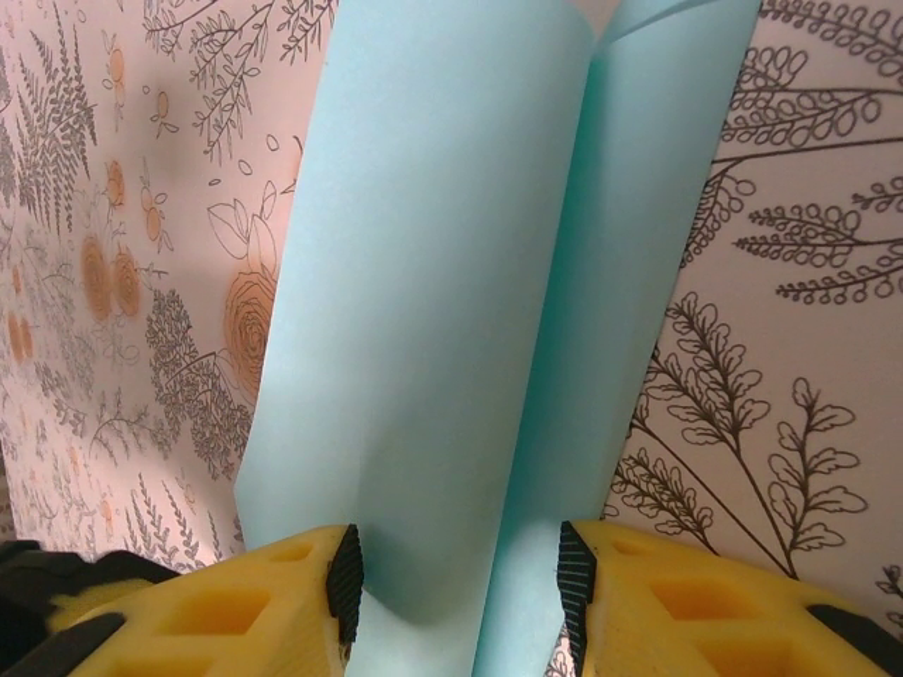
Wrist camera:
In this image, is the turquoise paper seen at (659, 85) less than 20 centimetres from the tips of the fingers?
yes
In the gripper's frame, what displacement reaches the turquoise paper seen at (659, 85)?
2.7 centimetres right; 7.1 centimetres up; 1.3 centimetres forward
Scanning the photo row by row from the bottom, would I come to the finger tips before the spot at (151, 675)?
no
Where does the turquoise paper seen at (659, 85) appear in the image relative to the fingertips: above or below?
above
